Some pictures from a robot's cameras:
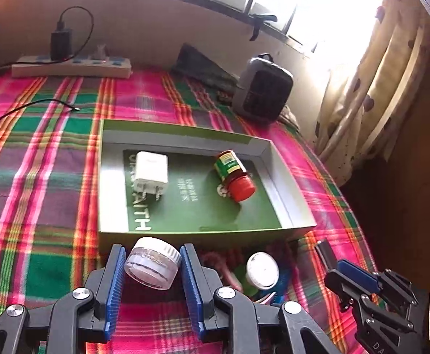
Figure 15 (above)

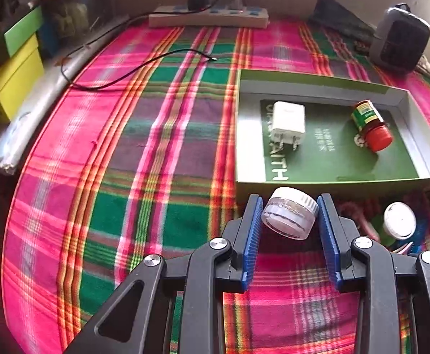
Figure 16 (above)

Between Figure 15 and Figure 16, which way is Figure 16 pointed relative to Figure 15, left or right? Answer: left
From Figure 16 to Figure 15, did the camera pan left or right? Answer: right
